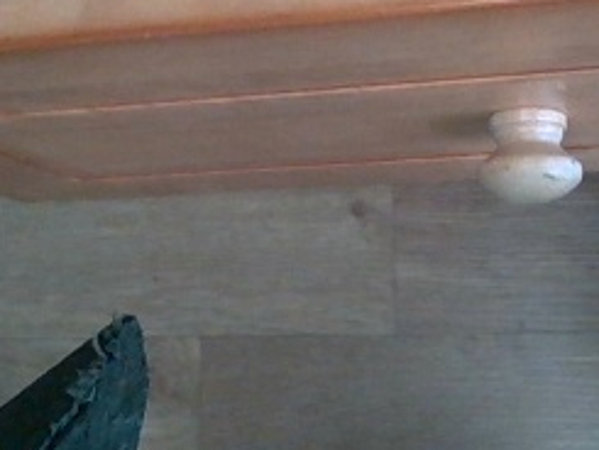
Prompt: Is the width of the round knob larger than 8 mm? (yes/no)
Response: yes

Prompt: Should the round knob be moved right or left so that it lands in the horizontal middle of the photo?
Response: left

